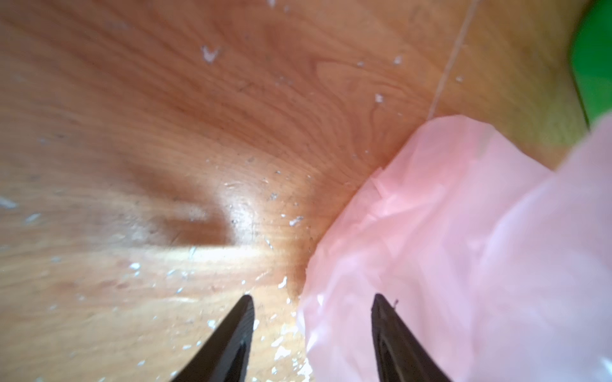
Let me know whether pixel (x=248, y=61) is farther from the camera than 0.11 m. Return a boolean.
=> False
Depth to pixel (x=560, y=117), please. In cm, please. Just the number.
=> 23.1
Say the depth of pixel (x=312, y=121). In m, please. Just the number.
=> 0.100
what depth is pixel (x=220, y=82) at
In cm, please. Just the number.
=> 7.7
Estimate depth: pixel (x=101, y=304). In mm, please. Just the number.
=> 91
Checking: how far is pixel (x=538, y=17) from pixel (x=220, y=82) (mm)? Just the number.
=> 211
